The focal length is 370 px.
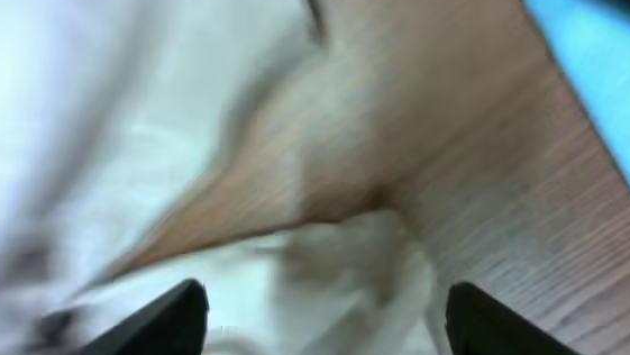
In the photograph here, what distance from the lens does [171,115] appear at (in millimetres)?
190

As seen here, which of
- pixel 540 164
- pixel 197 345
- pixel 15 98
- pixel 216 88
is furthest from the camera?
pixel 15 98

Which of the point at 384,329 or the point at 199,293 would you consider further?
the point at 384,329

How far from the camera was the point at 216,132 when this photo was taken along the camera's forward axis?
187 mm

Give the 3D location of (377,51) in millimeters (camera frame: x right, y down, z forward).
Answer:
(29, -58, 165)

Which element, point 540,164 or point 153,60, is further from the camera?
point 153,60

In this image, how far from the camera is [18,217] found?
0.723 ft

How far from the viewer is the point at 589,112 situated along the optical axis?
154mm

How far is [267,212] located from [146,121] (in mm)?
80

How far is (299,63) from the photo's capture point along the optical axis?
173 mm

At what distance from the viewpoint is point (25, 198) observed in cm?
21.7

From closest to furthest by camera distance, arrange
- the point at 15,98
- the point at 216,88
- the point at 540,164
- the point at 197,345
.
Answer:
the point at 197,345, the point at 540,164, the point at 216,88, the point at 15,98

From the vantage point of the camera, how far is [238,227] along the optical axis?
0.196 m

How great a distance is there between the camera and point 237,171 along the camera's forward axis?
19.0 centimetres

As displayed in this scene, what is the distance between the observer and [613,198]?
0.523 feet

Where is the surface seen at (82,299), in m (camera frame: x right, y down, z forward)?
(-0.140, 0.073, 0.224)

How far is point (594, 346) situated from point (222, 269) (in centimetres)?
19.2

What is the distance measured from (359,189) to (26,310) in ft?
0.732

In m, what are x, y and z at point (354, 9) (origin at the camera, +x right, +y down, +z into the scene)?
(0.018, -0.077, 0.164)

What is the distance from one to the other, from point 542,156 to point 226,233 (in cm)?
16.0

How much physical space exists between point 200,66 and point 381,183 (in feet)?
0.351

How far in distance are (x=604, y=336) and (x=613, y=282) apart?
0.028 m

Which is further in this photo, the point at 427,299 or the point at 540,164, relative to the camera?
the point at 427,299
